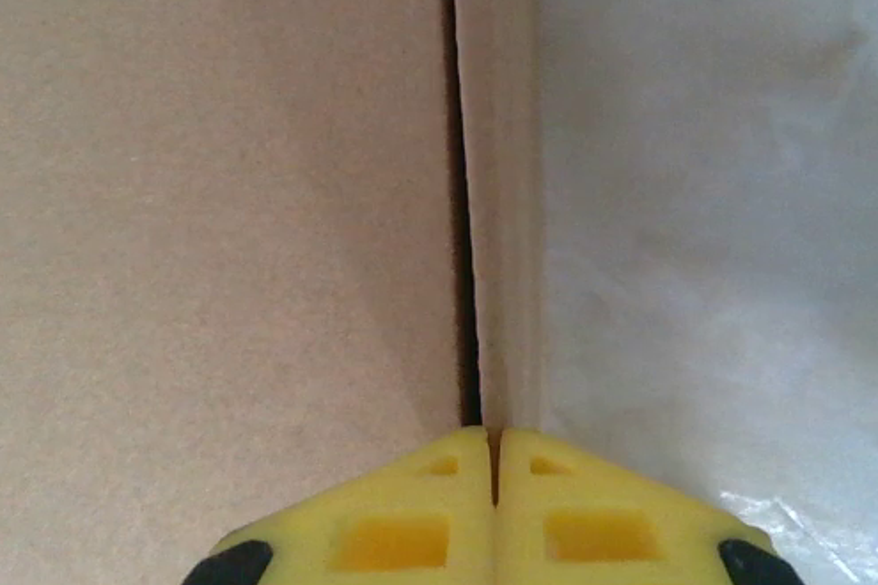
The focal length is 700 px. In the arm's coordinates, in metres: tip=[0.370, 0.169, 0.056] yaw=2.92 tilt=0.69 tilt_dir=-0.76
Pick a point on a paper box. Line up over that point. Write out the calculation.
Paper box: pixel (185, 89)
Where the gripper would land: (631, 366)
Gap right in the image ≈ -0.068 m
Gap up in the image ≈ 0.052 m
Image right, in the arm's axes = (cos(yaw), sin(yaw)) = (cos(2.92), sin(2.92)) = (-0.976, 0.220)
Image up, in the arm's axes = (-sin(yaw), cos(yaw)) = (-0.220, -0.976)
Move = gap right · image right + gap up · image up = -0.068 · (-0.976, 0.220) + 0.052 · (-0.220, -0.976) = (0.055, -0.066) m
Goal = tip + move = (0.370, 0.169) + (0.055, -0.066) = (0.425, 0.103) m
Distance to move = √(0.055² + (-0.066)²) = 0.086 m
Already lined up (within 0.02 m)? 0.086 ≥ 0.02, so no
